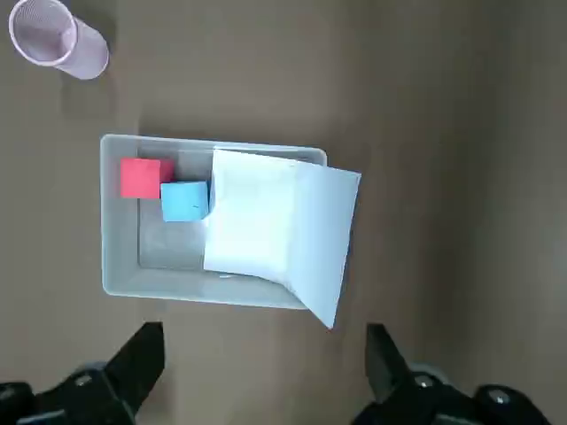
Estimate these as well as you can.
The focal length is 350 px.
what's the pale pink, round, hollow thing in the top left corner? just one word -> cup
Give me the direct distance from the bin at (120,257) to the spot at pixel (214,165). A rough figure will do. -> 8 inches
Depth estimate for the spot at pixel (369,194), please. A rough figure will do. -> 23 inches
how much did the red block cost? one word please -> unknown
distance camera the bin at (120,257)
A rough figure will do. -> 22 inches
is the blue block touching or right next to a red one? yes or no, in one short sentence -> yes, it's right next to a red block.
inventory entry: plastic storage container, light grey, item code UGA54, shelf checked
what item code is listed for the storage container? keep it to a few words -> item code UGA54
